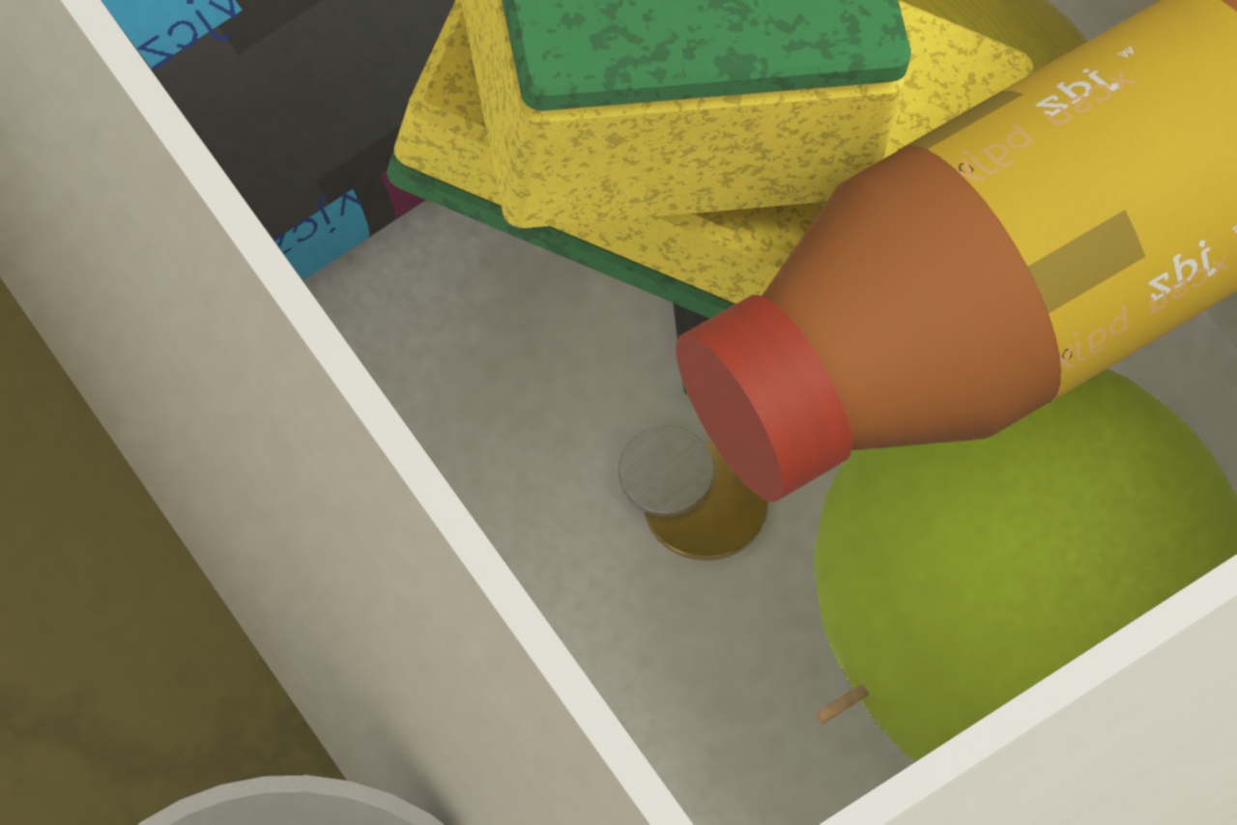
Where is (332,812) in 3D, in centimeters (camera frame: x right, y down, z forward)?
(-5.0, 7.0, 80.6)

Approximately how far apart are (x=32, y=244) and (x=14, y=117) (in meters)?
0.066

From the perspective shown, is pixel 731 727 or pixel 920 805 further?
pixel 731 727

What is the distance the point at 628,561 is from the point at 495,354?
52 millimetres

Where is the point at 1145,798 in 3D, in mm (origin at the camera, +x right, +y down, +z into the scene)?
(83, 61, 732)

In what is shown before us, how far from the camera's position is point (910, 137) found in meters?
0.774

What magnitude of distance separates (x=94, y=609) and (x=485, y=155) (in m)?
0.184

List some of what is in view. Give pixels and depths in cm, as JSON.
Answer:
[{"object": "coin", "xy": [666, 470], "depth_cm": 90.7}]

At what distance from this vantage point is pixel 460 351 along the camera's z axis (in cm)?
92.2

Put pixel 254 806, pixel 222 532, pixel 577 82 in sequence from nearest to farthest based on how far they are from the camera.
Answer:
1. pixel 577 82
2. pixel 254 806
3. pixel 222 532

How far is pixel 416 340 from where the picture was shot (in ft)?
3.029

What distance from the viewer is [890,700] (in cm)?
83.9

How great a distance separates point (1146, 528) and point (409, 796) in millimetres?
140

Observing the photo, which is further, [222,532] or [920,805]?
[222,532]

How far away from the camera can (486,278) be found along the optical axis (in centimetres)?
92.9

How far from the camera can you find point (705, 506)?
0.906 metres

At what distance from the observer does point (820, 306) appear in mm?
715

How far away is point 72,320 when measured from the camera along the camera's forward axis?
877 mm
